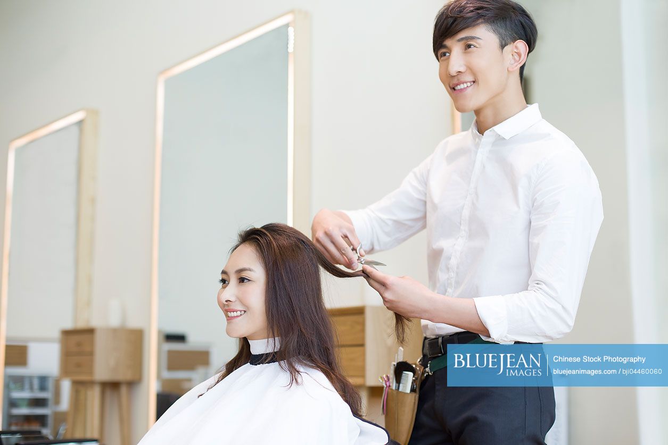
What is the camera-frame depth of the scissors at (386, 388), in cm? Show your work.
Opposite edges: (382, 375), (384, 415)
True size parallel to the image plane: about 10.0 cm
Size in pixels = sqrt((384 - 382)^2 + (415 - 375)^2) = 40 px
Focal length: about 740 px
Distance = focal length * true size / size in pixels = 740 * 10.0 / 40 = 185.0 cm
